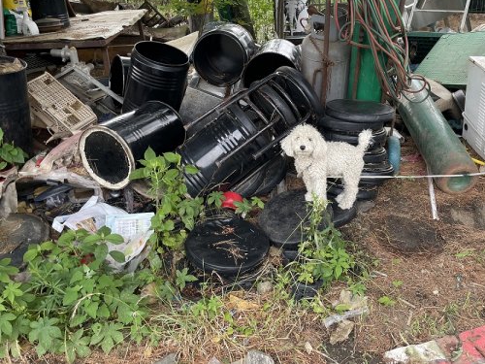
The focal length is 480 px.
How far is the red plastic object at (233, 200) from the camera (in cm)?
356.1
